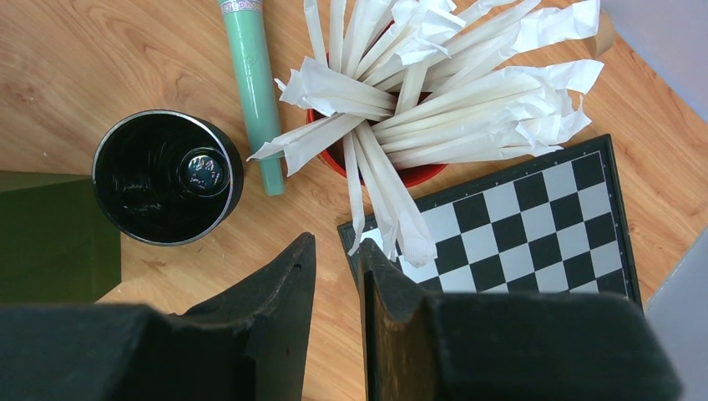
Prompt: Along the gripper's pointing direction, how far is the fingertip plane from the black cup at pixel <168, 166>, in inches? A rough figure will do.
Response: Close to 5in.

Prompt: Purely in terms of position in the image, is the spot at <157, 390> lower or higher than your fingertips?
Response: The spot at <157, 390> is lower in the image.

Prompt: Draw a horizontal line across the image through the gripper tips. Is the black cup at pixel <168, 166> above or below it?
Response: In the image, the black cup at pixel <168, 166> is above the gripper tips.

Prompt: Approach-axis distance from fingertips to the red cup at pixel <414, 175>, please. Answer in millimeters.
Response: 85mm more.

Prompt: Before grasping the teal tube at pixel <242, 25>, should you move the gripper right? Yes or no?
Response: no

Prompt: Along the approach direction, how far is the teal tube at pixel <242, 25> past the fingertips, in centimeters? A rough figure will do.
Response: Still 23cm.

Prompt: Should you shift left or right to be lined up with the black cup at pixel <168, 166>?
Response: Left, no doubt.

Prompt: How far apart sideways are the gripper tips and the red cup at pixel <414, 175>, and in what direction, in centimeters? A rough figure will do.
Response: Probably 5cm right.

